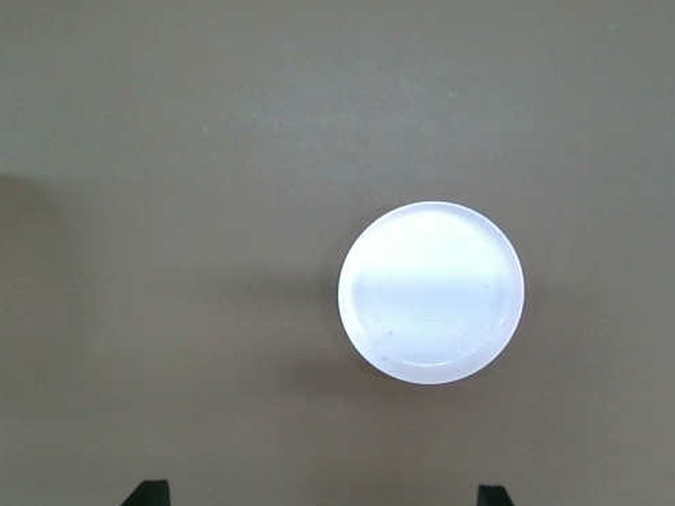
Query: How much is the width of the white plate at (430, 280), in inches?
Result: About 7.3 inches.
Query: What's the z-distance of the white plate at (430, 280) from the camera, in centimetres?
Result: About 52.9 centimetres.
